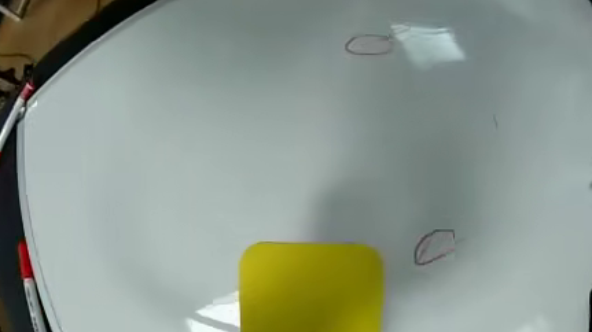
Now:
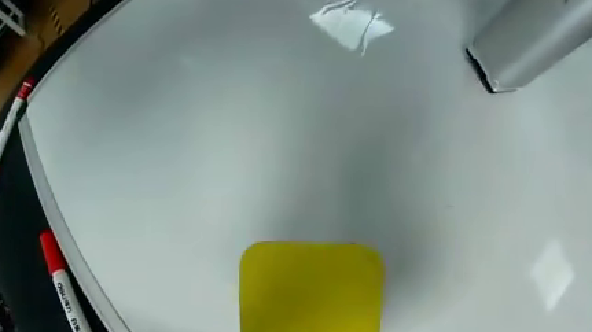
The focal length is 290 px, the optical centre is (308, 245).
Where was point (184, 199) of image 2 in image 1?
[105, 280]
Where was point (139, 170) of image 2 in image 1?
[82, 239]
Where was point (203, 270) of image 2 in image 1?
out of view
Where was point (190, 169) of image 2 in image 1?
[112, 258]
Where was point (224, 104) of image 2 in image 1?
[143, 211]
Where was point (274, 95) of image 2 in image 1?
[180, 218]
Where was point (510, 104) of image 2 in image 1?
[439, 285]
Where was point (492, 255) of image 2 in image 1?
out of view
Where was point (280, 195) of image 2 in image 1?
[164, 310]
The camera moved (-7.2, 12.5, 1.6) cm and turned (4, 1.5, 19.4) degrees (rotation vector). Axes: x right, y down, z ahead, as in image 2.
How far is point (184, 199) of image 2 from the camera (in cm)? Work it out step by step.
Match in image 1: (105, 280)
Lens distortion: too large to triangulate
Depth ≈ 17.0 cm
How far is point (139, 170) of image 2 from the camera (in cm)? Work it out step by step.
Match in image 1: (82, 239)
Lens distortion: too large to triangulate
Depth ≈ 17.0 cm
